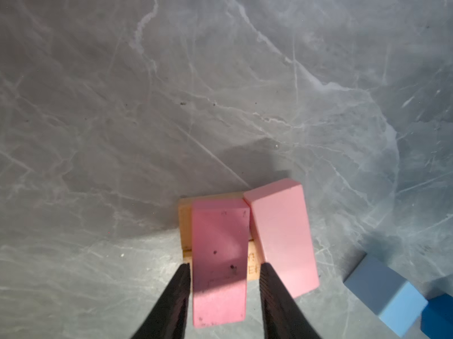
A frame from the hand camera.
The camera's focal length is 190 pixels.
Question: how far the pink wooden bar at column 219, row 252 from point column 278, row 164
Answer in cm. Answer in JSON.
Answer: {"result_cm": 6.5}

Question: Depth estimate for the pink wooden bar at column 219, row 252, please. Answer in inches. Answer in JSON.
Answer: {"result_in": 3.8}

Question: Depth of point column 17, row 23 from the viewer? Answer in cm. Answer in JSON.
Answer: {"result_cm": 9.0}

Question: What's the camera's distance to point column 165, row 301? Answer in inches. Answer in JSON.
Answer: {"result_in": 2.8}

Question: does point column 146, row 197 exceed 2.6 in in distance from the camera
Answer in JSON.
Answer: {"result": true}

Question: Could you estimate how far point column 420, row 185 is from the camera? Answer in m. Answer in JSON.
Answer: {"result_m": 0.154}

